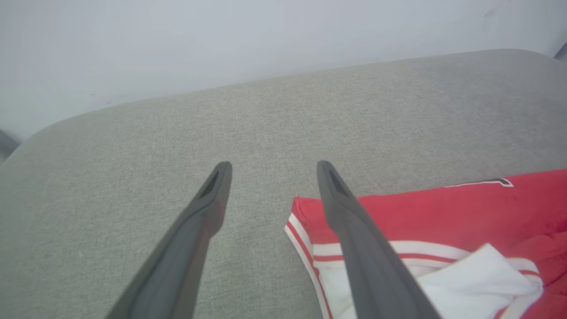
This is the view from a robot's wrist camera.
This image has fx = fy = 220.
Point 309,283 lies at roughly 17 cm from the camera.
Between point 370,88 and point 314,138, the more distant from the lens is point 370,88.
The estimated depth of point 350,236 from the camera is 7 cm.
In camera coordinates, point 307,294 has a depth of 16 cm.
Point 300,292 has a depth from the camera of 17 cm.
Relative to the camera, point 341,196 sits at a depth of 8 cm.
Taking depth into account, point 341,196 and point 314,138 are 19 cm apart.
